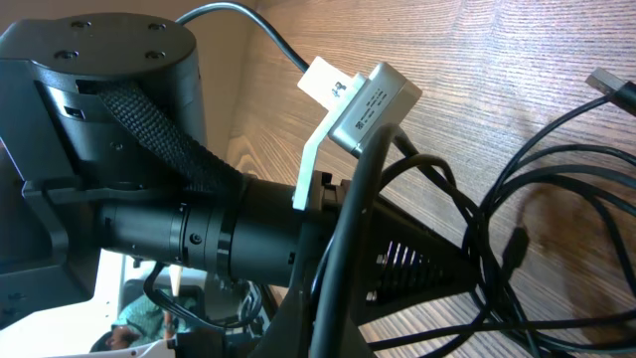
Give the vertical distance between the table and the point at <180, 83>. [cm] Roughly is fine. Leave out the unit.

21

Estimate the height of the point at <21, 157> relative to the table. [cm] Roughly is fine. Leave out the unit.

26

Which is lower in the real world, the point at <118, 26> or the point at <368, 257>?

point at <368, 257>

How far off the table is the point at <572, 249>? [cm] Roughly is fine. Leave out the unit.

0

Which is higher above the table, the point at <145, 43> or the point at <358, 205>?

point at <145, 43>

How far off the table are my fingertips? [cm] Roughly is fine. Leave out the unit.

17

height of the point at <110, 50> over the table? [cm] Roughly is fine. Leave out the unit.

23

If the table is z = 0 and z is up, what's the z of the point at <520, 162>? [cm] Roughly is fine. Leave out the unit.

0

